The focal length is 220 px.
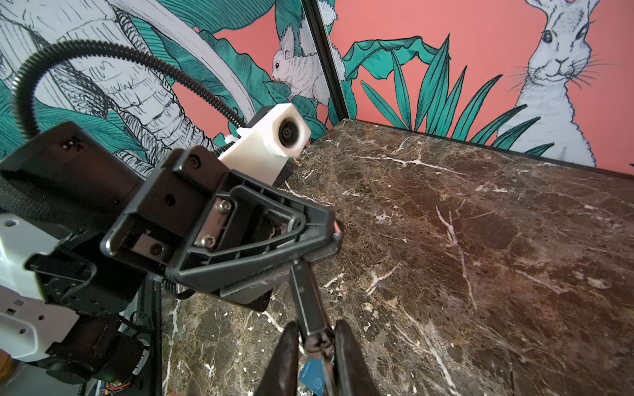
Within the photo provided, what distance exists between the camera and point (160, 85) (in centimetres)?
52.1

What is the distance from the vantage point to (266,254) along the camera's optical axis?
0.103 m

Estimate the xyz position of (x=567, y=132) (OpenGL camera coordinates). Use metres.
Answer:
(0.411, 0.112, -0.360)

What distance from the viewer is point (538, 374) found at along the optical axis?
220mm

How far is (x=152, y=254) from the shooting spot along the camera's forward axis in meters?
0.117

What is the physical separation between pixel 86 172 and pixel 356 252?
34.9 centimetres

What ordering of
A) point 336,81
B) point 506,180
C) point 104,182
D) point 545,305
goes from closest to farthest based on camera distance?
point 104,182
point 545,305
point 506,180
point 336,81

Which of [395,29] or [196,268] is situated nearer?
[196,268]

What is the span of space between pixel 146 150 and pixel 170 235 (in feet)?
1.862

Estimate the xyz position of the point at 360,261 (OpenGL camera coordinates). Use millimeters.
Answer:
(79, -90, -380)

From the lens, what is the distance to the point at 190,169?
12.3 centimetres

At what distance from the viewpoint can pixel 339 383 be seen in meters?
0.069

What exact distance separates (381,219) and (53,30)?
693 millimetres

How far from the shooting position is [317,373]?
0.922 feet

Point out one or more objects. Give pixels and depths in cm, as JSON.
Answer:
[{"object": "small blue metal padlock", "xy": [310, 377], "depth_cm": 28.1}]

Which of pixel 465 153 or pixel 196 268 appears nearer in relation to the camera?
pixel 196 268

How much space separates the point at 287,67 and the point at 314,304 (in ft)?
2.357

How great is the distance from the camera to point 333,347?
3.20 inches
